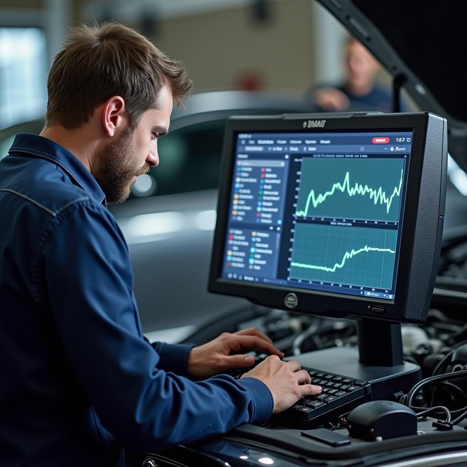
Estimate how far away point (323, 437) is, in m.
1.644
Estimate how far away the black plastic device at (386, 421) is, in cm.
164.7
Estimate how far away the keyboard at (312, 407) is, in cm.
178.6
